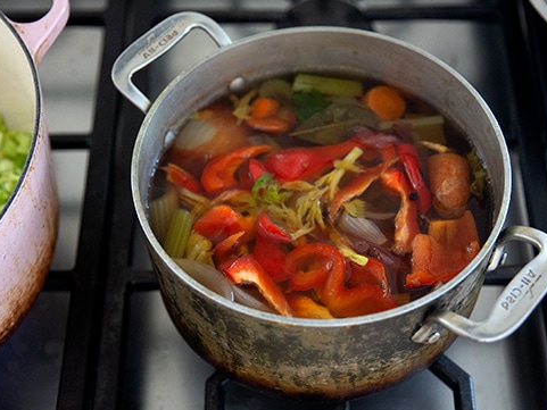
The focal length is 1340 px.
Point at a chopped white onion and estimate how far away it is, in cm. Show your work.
Position in the image: (208, 277)
Opposite edges: (175, 259), (233, 293)
Apparent size = √((233 − 175)² + (293 − 259)²) = 67 px
Actual size ≈ 4.4 cm
Depth = focal length × actual size ÷ apparent size = 1340 × 4.4 ÷ 67 = 88.0 cm
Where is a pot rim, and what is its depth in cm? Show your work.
Position in the image: (353, 319)
Opposite edges: (131, 180), (510, 200)
Apparent size = √((510 − 131)² + (200 − 180)²) = 380 px
Actual size ≈ 23.1 cm
Depth = focal length × actual size ÷ apparent size = 1340 × 23.1 ÷ 380 = 81.5 cm
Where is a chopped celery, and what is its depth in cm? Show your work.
Position in the image: (328, 85)
Opposite edges: (292, 81), (362, 89)
Apparent size = √((362 − 292)² + (89 − 81)²) = 70 px
Actual size ≈ 5.1 cm
Depth = focal length × actual size ÷ apparent size = 1340 × 5.1 ÷ 70 = 97.6 cm
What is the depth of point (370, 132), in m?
0.961
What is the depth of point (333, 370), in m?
0.843
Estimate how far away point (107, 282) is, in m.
0.965
